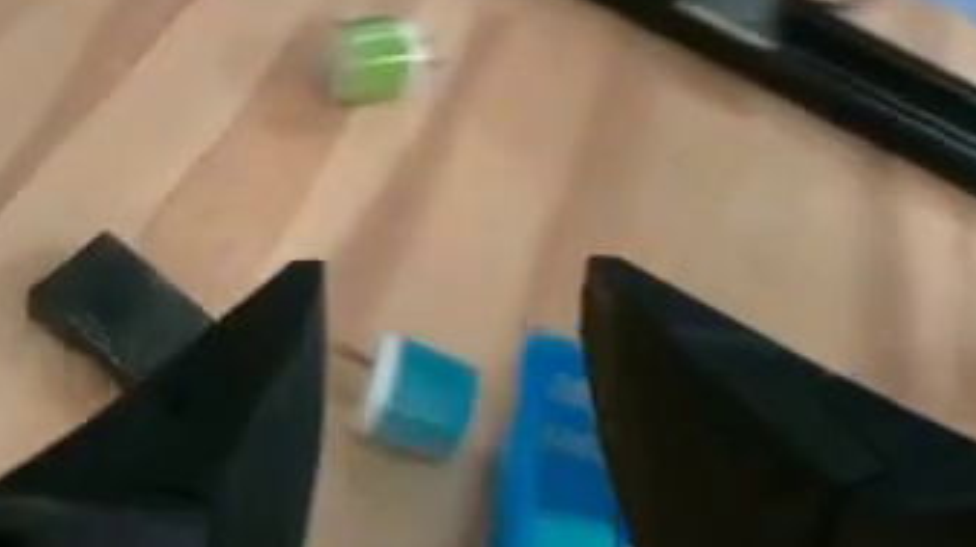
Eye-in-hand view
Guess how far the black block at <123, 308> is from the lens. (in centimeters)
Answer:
29.4
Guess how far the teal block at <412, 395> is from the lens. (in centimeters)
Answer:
29.6
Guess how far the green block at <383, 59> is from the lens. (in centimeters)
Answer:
39.5
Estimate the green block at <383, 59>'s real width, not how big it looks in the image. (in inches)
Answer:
1.7
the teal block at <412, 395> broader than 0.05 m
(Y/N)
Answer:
N
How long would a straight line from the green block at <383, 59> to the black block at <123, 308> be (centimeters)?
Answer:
15.6
